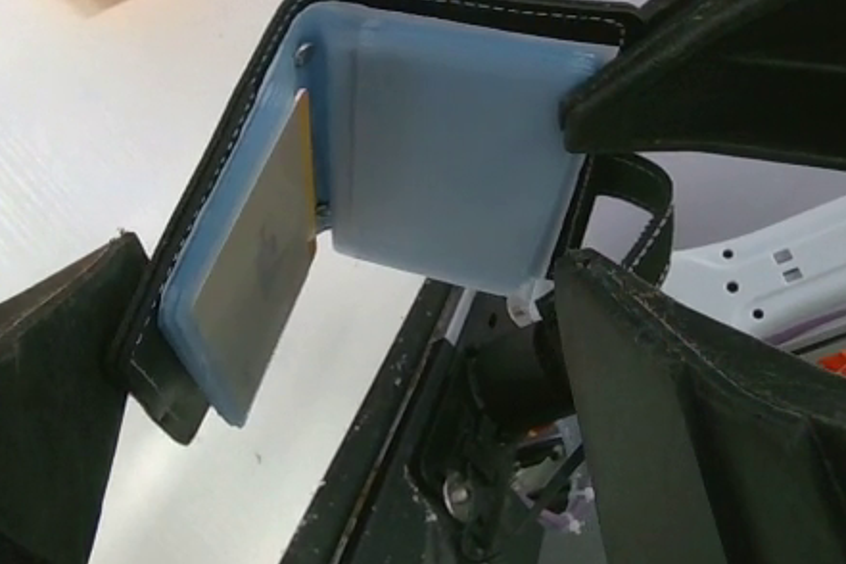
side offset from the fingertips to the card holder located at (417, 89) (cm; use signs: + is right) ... +1.2
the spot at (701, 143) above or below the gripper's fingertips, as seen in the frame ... above
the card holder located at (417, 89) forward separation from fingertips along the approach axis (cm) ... 3.7
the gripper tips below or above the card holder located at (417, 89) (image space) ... below
